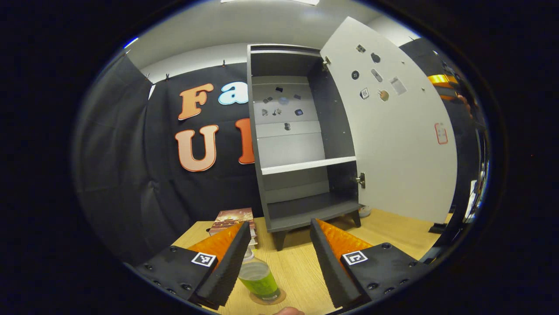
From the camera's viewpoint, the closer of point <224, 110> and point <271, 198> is point <271, 198>.
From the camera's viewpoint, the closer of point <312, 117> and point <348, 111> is point <348, 111>.
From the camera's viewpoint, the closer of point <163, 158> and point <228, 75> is point <163, 158>.
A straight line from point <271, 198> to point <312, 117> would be 52.9 centimetres long.
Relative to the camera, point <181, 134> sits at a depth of 73.3 centimetres.
